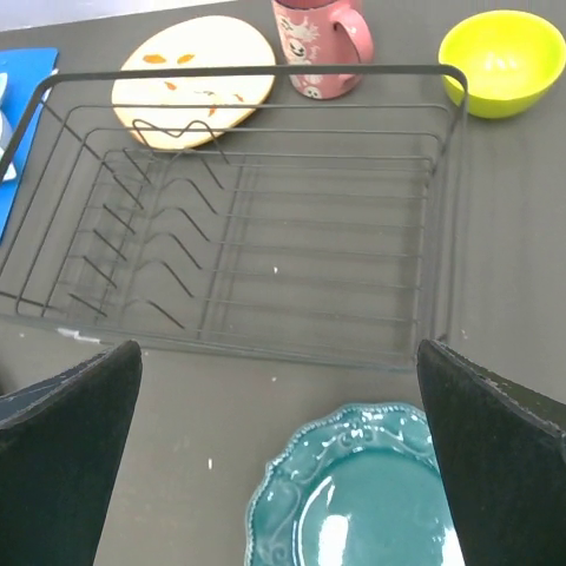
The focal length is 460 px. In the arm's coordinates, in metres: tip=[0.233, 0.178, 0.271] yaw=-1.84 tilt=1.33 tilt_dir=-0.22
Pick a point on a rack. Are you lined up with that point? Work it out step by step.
Rack: pixel (294, 238)
Spot straight below the gripper: (344, 443)
Offset right in the picture ≈ -0.041 m
Offset up in the picture ≈ 0.196 m
Picture right, in the arm's axes = (cos(yaw), sin(yaw)) = (cos(-1.84), sin(-1.84)) = (-0.266, -0.964)
Picture up, in the arm's axes = (-sin(yaw), cos(yaw)) = (0.964, -0.266)
Move = offset right × picture right + offset up × picture up = -0.041 × (-0.266, -0.964) + 0.196 × (0.964, -0.266) = (0.200, -0.013) m
Goal = tip + move = (0.233, 0.178) + (0.200, -0.013) = (0.433, 0.165) m
Length of the move = √(0.200² + (-0.013)²) = 0.200 m
Lined up (within 0.02 m)? 0.200 ≥ 0.02, so no
